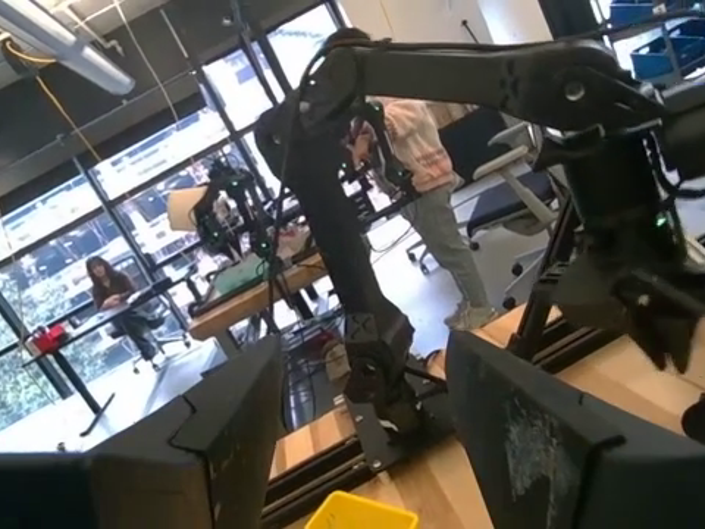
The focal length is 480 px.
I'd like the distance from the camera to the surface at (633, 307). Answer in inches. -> 13.3 inches
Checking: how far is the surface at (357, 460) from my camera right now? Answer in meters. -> 0.580 meters
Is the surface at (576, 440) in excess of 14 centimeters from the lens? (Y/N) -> N
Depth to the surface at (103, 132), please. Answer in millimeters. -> 3584 millimeters
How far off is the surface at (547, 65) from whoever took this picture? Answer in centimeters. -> 33.4 centimeters
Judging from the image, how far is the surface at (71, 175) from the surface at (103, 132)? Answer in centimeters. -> 42.2 centimeters
